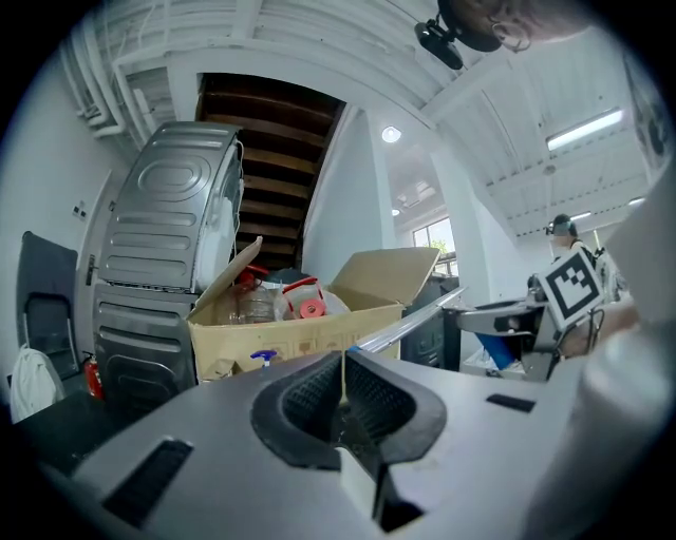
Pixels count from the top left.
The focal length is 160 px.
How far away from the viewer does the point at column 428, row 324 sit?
Maybe 985 millimetres.
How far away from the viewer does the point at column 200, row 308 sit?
Maybe 277 millimetres.
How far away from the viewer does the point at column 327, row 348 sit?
Maybe 332 millimetres.
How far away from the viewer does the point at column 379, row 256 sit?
Maybe 746 millimetres.
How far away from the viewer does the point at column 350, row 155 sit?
Maybe 1185 millimetres.
